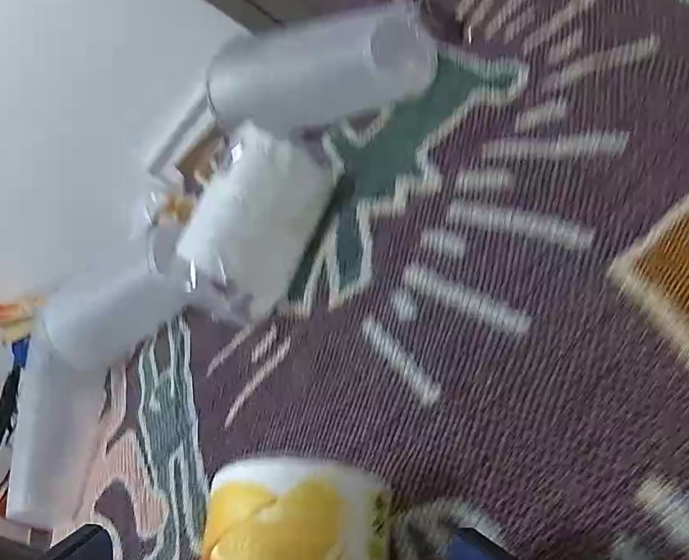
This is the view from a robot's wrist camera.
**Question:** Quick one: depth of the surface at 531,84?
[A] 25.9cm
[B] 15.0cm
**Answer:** A

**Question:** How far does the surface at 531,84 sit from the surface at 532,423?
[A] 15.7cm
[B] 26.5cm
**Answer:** A

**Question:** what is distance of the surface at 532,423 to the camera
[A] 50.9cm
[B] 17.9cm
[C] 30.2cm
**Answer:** B

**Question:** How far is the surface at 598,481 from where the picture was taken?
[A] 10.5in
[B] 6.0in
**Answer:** B

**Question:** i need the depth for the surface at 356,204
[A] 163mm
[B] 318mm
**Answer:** B

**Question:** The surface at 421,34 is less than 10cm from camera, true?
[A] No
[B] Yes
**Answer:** A

